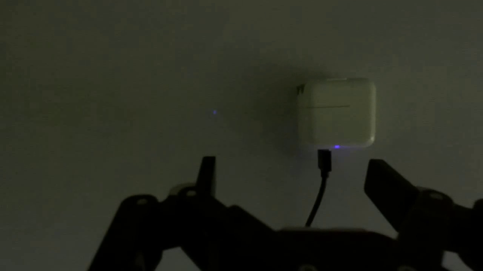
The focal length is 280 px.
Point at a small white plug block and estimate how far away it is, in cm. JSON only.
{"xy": [340, 112], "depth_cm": 17.5}
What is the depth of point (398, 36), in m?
0.212
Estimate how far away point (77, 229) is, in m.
0.215
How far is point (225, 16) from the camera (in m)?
0.207
